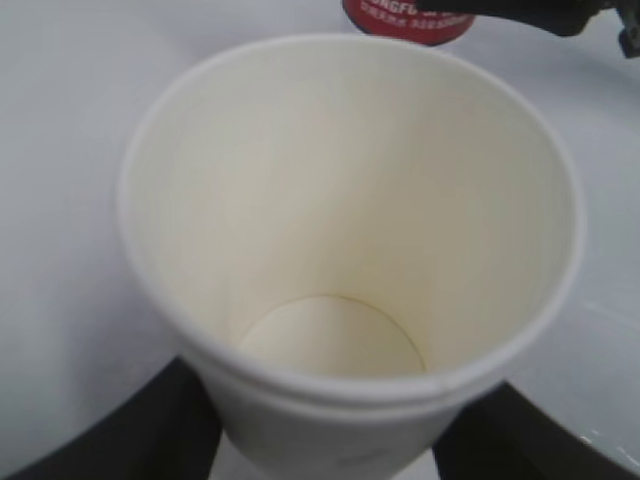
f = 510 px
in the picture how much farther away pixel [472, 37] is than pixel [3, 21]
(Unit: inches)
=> 3.4
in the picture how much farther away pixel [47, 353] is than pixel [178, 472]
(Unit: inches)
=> 3.1
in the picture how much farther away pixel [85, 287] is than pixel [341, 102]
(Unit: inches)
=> 3.1
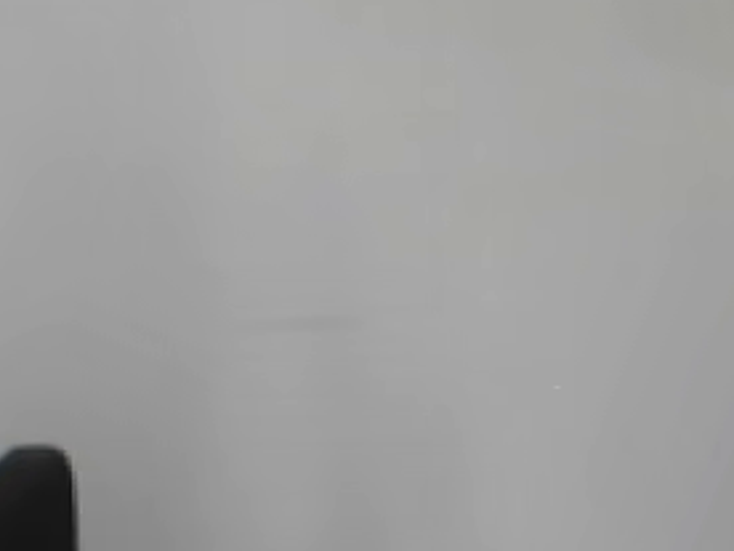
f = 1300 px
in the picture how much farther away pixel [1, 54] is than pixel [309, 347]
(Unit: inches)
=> 2.9
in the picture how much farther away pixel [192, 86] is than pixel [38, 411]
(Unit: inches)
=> 2.9
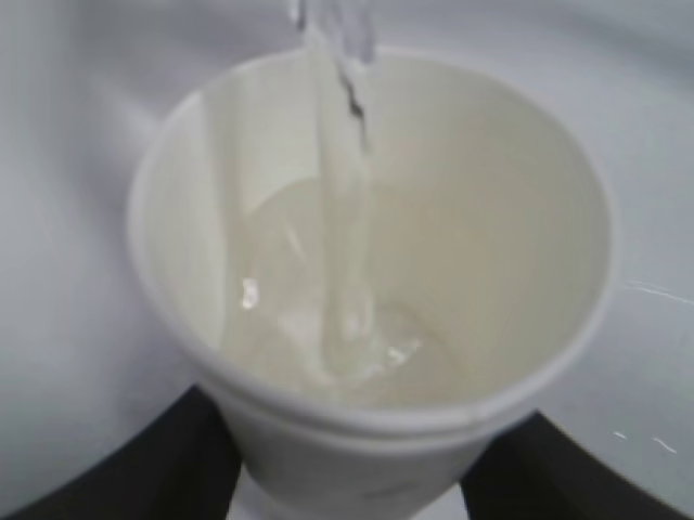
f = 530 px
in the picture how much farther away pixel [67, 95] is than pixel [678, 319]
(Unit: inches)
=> 2.0
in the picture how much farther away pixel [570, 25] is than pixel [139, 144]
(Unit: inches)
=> 3.8
